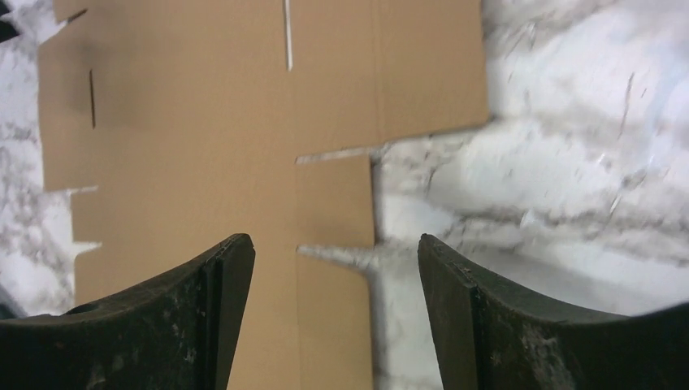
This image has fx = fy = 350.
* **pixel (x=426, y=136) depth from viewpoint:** 8 inches
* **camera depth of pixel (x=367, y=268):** 8 inches
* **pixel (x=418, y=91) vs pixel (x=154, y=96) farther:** pixel (x=154, y=96)
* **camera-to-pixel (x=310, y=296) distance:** 9 inches
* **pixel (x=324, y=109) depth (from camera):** 9 inches
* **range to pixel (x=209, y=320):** 4 inches
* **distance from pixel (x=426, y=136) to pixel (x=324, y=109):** 3 inches
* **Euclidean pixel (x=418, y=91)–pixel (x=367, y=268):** 4 inches
